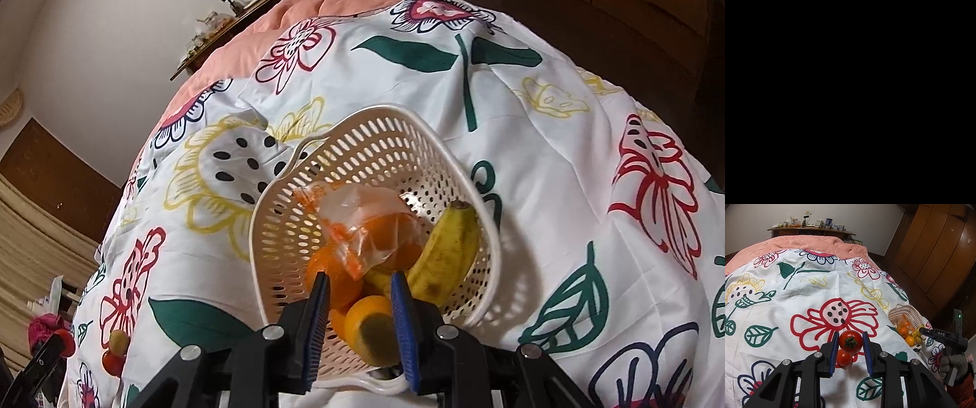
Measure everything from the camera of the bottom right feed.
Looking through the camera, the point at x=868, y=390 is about 0.130 m away.
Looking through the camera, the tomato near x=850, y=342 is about 0.109 m away.
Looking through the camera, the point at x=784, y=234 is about 1.543 m away.
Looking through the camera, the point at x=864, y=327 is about 0.228 m away.
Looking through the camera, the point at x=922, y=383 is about 0.042 m away.
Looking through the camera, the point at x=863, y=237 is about 2.631 m away.
